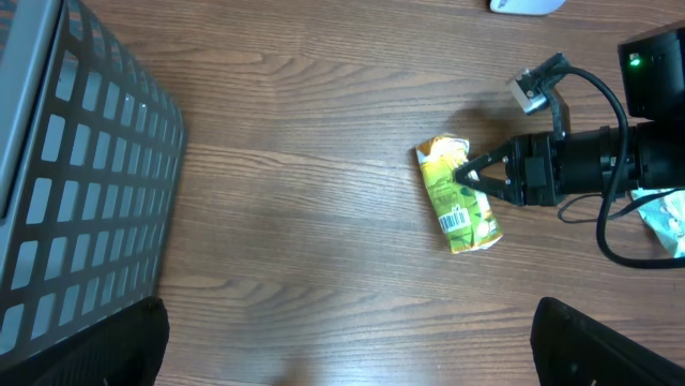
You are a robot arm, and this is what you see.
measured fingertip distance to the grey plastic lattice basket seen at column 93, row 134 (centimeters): 22.7
